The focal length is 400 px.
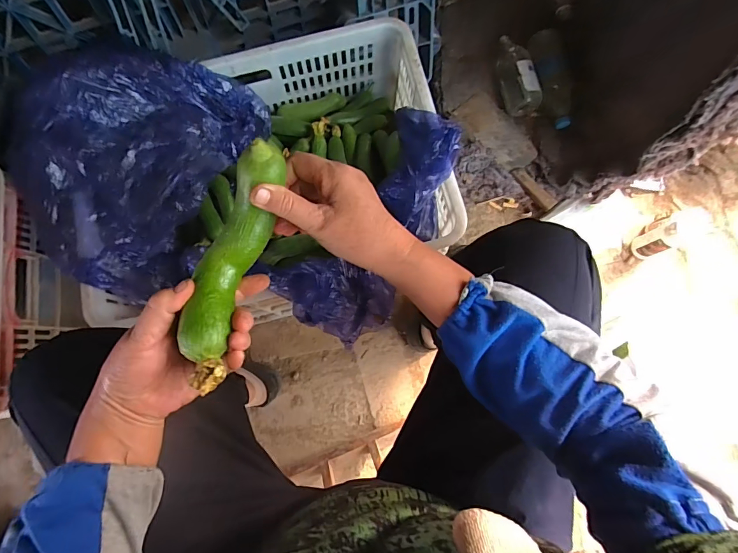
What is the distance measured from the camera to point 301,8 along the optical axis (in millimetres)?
843

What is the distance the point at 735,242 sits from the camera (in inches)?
35.47

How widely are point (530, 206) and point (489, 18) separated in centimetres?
44.6

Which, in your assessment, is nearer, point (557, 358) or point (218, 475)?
point (557, 358)

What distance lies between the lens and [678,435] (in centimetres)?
99.1

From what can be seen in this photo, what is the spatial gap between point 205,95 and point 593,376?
0.707 meters

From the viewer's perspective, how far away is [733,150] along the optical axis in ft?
3.021

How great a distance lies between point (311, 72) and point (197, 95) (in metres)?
0.212

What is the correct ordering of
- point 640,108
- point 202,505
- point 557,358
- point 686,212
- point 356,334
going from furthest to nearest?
point 686,212 > point 640,108 > point 356,334 > point 202,505 > point 557,358

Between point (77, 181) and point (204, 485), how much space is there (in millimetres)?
490

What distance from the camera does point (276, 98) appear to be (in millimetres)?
790

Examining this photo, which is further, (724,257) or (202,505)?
(724,257)

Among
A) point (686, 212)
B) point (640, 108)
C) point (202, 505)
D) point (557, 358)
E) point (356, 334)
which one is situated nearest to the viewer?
point (557, 358)

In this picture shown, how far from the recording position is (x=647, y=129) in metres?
0.782

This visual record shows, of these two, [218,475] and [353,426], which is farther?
[353,426]

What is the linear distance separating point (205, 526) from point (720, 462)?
3.596 ft

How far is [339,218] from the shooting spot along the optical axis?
0.321 meters

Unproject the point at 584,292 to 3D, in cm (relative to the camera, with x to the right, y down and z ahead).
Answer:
(22.2, 1.7, 42.4)

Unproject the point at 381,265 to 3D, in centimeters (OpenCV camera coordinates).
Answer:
(0.9, -0.9, 32.5)

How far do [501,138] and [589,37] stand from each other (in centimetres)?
23.8

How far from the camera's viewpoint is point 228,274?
0.341 m

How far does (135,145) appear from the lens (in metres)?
0.582

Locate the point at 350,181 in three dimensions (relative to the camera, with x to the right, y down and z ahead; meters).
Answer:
(-0.016, -0.077, 0.326)
